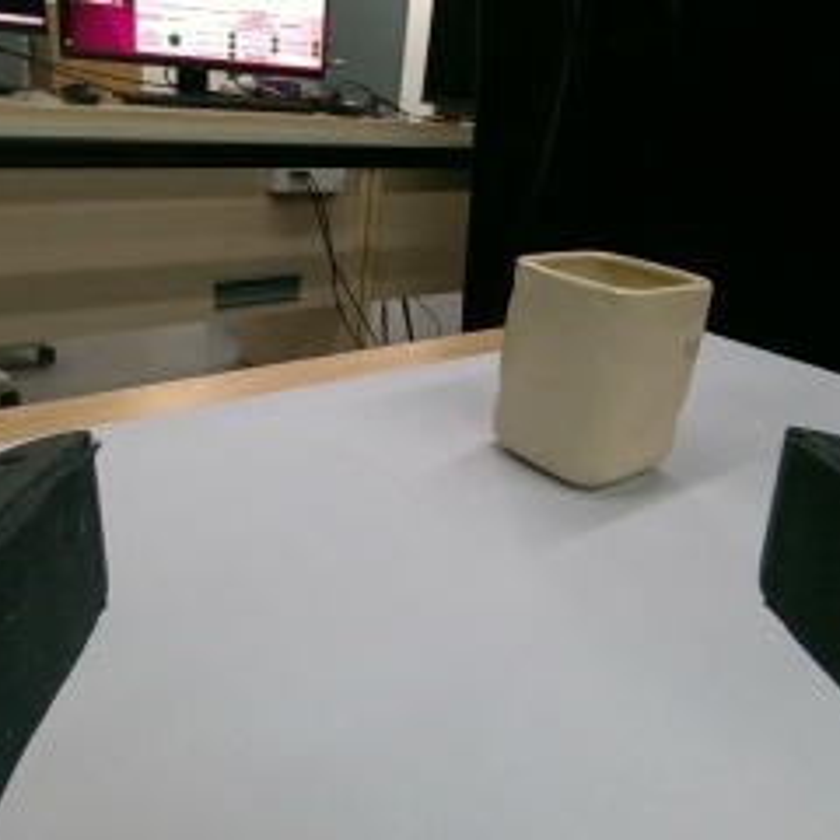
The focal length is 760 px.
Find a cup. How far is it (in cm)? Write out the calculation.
Position in the image: (603, 320)
Opposite edges: (504, 348), (688, 390)
Size in the image = sqrt((688 - 504)^2 + (390 - 348)^2) = 189 px
Physical size: about 9.7 cm
Distance = focal length * physical size / size in the image = 760 * 9.7 / 189 = 39.0 cm
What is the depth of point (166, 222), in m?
1.49
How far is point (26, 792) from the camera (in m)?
0.21
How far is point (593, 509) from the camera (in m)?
0.38
